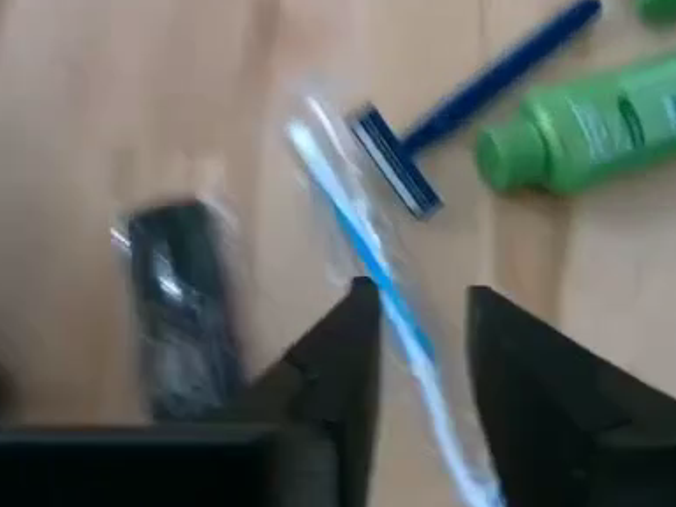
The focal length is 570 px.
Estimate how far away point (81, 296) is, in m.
0.180
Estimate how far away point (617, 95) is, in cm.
19.1
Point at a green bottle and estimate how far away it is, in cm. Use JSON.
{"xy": [632, 117], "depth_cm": 18.9}
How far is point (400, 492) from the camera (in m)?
0.178
